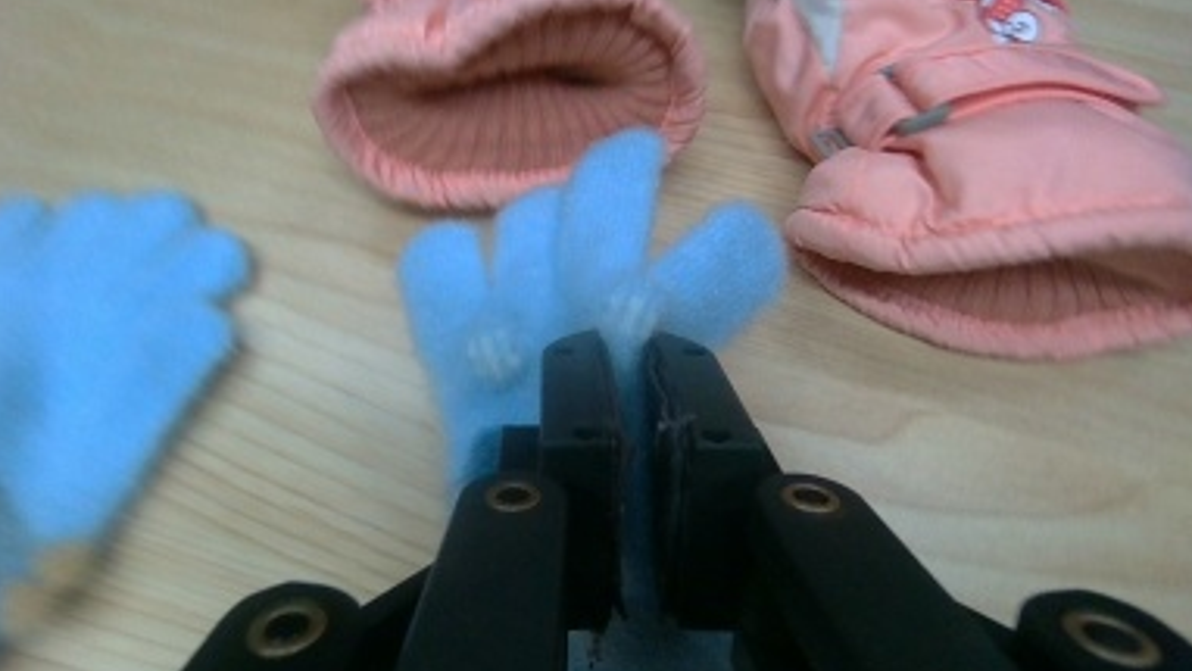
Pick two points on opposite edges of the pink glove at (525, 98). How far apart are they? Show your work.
Real span ~ 9.5 cm
Edges: (316, 98), (700, 98)
Span in pixels = 700 - 316 = 384 px
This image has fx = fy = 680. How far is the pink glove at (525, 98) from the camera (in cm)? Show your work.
Distance = focal length * real span / span in pixels = 680 * 9.5 / 384 = 16.8 cm
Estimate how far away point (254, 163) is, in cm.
20.3
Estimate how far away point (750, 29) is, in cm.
20.8
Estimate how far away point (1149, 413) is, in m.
0.167
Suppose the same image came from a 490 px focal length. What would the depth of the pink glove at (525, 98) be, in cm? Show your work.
Distance = focal length * real span / span in pixels = 490 * 9.5 / 384 = 12.1 cm
